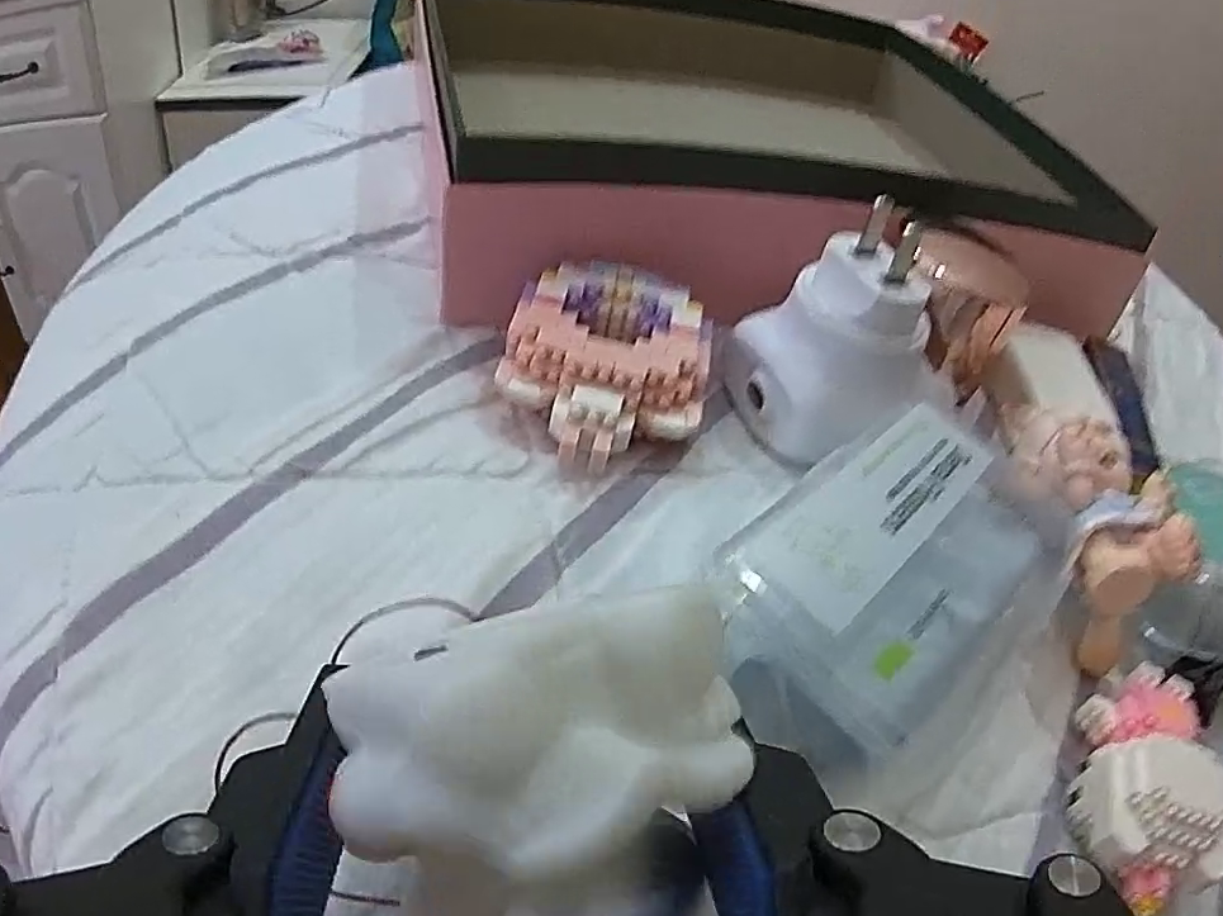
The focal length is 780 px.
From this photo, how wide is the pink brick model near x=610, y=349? 5.1 cm
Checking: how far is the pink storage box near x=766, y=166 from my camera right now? 19.8 cm
